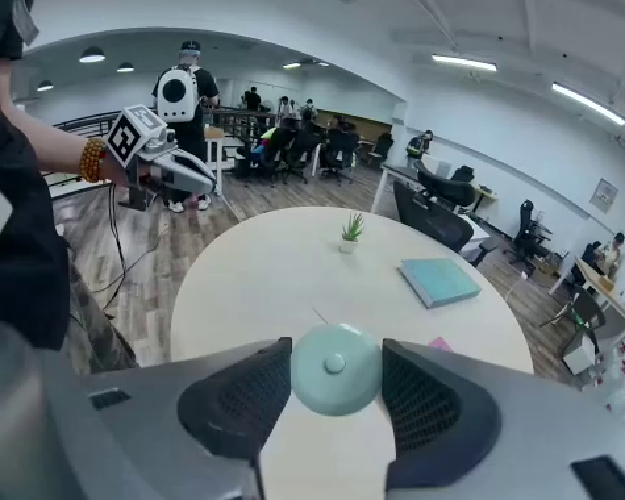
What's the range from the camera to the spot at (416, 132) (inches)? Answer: 170.6
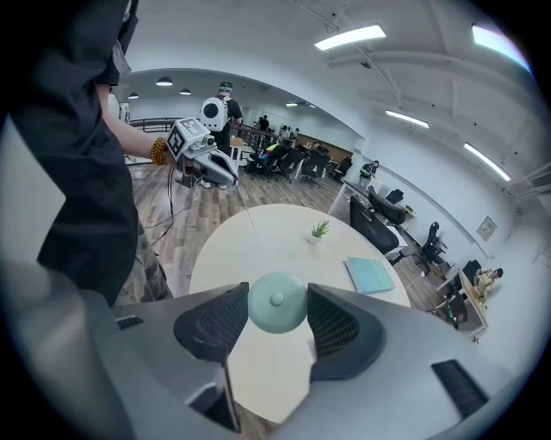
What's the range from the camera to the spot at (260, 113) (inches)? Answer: 201.7
